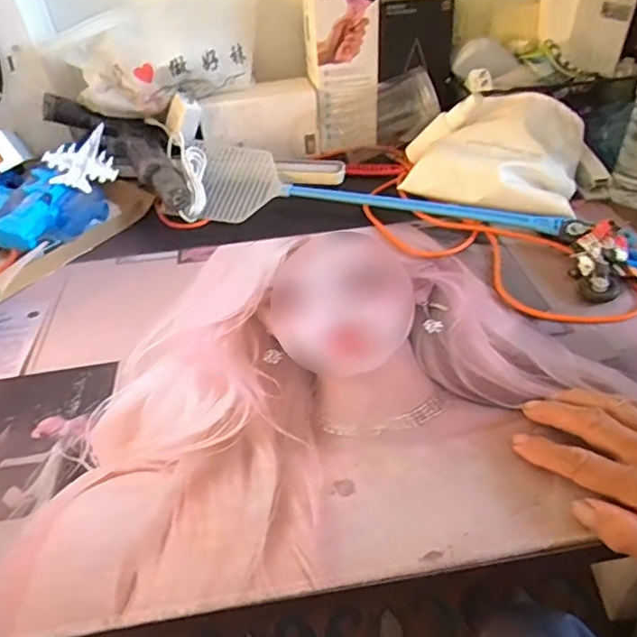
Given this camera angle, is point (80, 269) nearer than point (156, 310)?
No

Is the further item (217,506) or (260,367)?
(260,367)

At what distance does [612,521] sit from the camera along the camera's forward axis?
0.331m

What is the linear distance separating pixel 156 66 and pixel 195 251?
25.2 cm

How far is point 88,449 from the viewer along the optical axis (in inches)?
16.45

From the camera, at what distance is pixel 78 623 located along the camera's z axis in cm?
32.1

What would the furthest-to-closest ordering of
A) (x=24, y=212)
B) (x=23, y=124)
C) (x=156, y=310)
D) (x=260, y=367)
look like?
1. (x=23, y=124)
2. (x=24, y=212)
3. (x=156, y=310)
4. (x=260, y=367)

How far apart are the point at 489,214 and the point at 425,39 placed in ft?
0.952

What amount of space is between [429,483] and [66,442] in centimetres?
27.2

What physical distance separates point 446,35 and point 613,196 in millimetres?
301

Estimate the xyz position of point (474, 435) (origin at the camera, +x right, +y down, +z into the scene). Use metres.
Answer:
(0.115, 0.086, 0.407)

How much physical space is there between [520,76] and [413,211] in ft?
0.923

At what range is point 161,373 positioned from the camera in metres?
0.470

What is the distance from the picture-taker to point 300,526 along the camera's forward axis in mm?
359

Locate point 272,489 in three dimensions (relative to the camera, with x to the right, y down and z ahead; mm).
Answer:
(-31, 117, 381)

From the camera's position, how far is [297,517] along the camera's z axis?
364mm

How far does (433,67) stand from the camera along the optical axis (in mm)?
756

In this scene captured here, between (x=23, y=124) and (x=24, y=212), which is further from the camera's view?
(x=23, y=124)

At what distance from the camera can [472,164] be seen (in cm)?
63.6

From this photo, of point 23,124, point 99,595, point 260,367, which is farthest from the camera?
point 23,124

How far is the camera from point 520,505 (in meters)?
0.362

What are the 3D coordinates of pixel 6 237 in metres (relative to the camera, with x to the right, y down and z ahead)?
(-0.311, -0.081, 0.561)

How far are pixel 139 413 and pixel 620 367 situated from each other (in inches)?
15.41
